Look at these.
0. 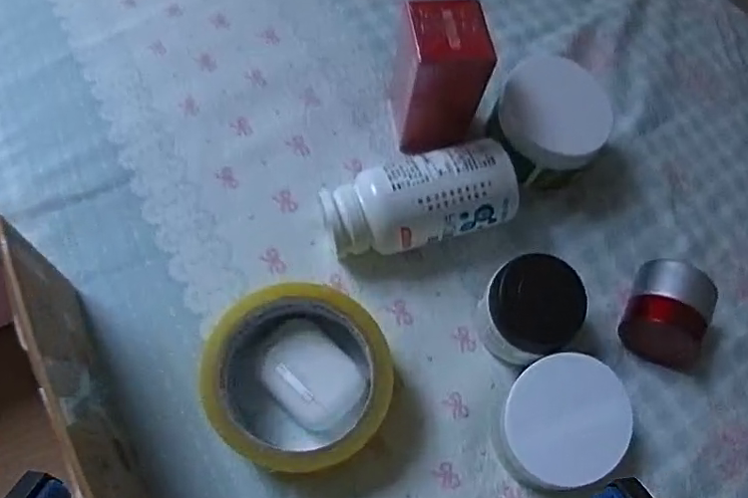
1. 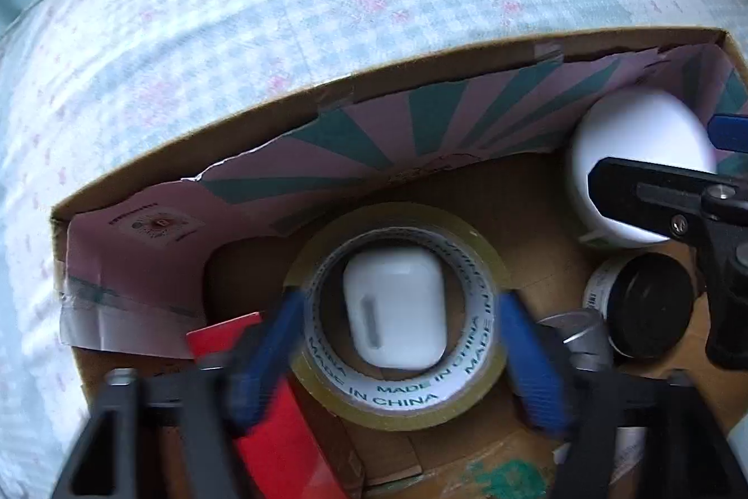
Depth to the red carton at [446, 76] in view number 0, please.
Around 0.299 m
